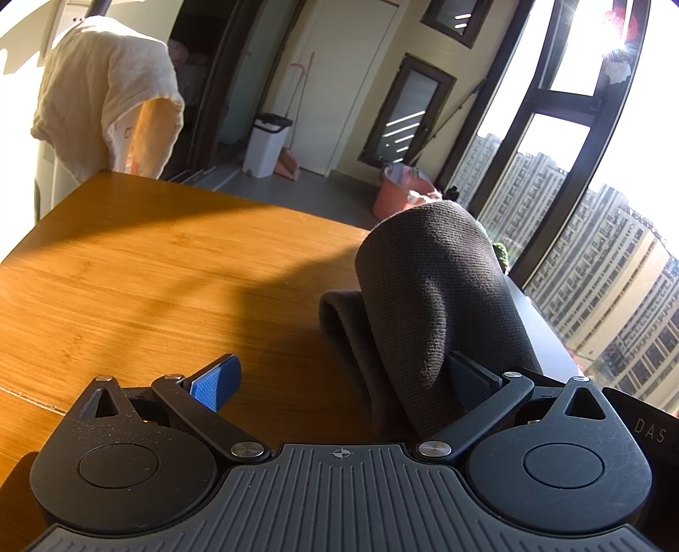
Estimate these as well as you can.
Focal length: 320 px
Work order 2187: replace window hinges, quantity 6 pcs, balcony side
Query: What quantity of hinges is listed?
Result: 6 pcs
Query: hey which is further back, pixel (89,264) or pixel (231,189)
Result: Pixel (231,189)
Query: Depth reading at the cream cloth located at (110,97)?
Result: 0.202 metres
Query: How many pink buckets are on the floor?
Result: One.
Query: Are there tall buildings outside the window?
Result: Yes, there are.
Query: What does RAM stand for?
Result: Random access memory.
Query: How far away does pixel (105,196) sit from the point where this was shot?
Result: 0.229 metres
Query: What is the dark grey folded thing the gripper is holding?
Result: It looks like a folded cloth or towel.
